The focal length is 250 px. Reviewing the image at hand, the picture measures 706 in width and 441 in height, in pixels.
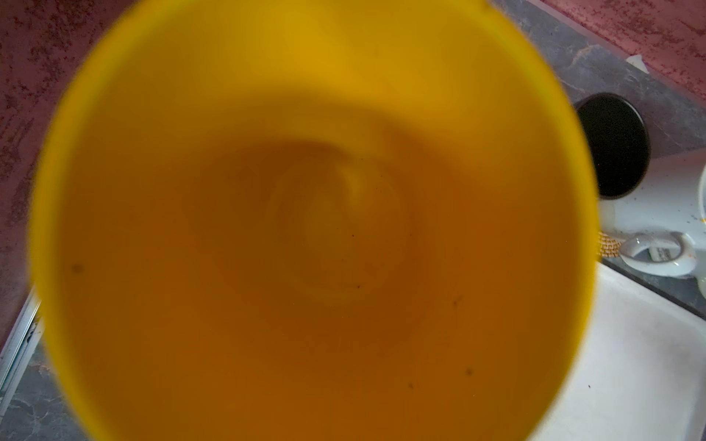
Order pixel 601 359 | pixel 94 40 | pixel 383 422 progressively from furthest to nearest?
pixel 601 359, pixel 94 40, pixel 383 422

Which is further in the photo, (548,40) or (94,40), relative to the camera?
(548,40)

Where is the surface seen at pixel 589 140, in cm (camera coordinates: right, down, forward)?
(22.9, -7.0, 23.8)

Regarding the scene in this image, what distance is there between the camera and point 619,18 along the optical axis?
31.6cm

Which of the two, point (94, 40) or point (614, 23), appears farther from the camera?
point (614, 23)

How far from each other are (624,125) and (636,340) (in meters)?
0.27

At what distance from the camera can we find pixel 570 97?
0.31 meters

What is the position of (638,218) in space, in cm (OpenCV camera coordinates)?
(29.1, 0.0, 25.0)

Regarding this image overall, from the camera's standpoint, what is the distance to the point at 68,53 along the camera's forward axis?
22.5cm

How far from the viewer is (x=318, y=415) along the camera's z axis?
0.201 ft

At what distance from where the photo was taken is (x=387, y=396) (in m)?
0.06

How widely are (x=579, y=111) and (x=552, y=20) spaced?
19.5cm

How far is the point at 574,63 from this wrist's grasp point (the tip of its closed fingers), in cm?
43.2

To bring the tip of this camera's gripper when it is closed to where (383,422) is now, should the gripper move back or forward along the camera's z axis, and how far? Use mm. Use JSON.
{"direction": "back", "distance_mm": 34}

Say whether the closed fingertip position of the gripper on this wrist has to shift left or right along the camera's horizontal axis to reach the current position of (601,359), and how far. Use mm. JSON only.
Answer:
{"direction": "right", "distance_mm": 308}

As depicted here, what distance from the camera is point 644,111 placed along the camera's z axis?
326 millimetres

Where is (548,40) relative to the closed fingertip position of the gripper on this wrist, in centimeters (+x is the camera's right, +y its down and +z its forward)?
(25.0, -26.1, 21.8)

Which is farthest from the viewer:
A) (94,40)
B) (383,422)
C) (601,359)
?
(601,359)

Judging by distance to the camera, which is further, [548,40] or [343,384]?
[548,40]

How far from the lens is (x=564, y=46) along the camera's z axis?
0.32 meters

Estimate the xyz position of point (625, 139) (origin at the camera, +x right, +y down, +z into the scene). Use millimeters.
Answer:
(240, -65, 216)

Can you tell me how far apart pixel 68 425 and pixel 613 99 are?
21.84 inches

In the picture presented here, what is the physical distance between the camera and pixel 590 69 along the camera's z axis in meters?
0.32

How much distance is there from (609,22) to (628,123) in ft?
0.74

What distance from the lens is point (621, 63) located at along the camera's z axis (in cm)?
32.4

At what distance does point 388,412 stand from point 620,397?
436mm

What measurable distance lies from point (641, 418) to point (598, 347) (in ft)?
0.34
